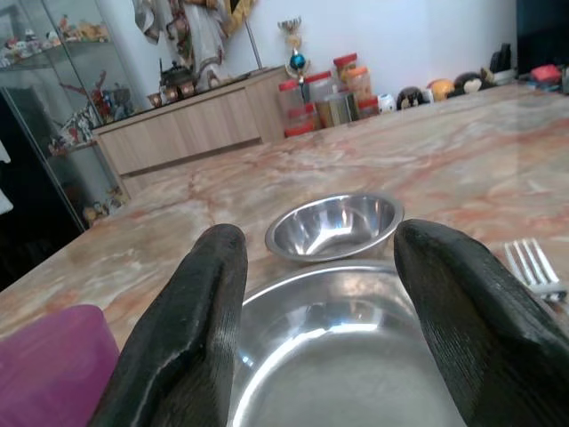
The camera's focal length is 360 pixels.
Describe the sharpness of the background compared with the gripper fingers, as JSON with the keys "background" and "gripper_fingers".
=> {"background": "slightly blurry", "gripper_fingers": "fairly sharp"}
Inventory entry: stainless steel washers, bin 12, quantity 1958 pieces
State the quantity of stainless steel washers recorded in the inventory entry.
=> 1958 pieces
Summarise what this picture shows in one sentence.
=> Two dark gripper fingers reach over a shiny metal dish on a marbled table, with a smaller metal bowl, a fork and a purple object nearby and jars, a cabinet and ornaments in the background.
How much more distant from the viewpoint is the surface at (206, 146) than the small steel bowl at (335, 224) (millimeters)?
=> 792
Which lies at the greater depth: the surface at (196, 115) or the large steel plate at (356, 346)?
=> surface at (196, 115)
Looking at this photo, what's the depth of the fork at (532, 265) (millimeters)?
=> 261
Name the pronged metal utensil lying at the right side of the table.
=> A fork
